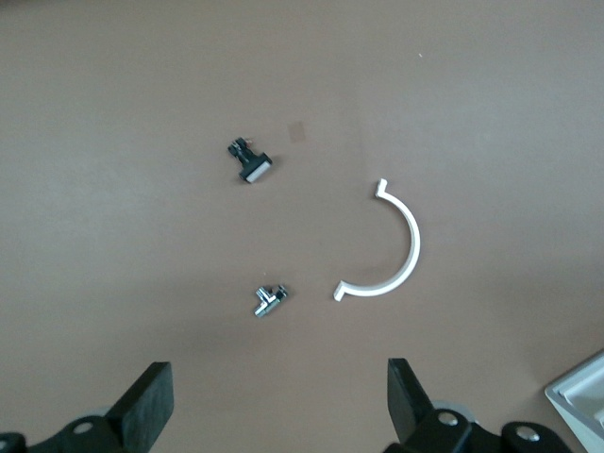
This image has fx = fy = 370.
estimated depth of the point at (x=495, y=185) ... 55.1 cm.
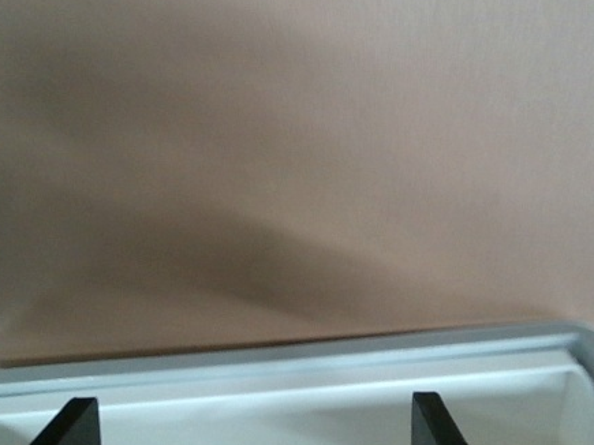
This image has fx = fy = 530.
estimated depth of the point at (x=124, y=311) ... 22.7 cm.
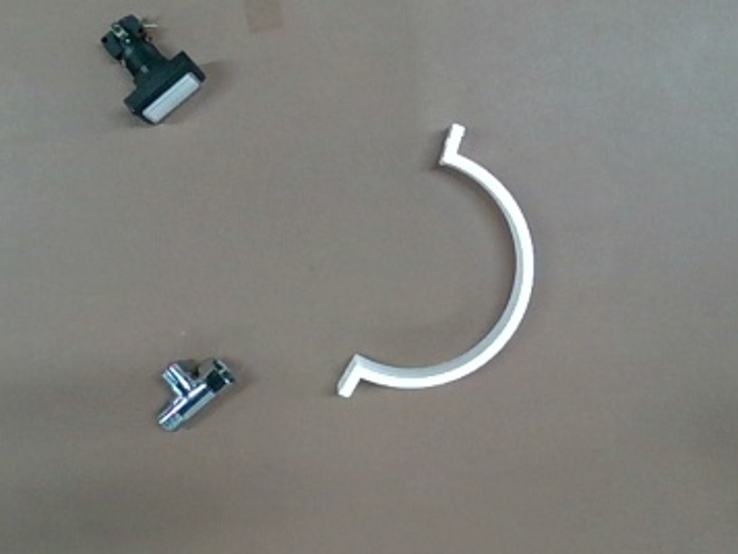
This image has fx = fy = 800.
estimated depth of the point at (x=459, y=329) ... 55.6 cm.
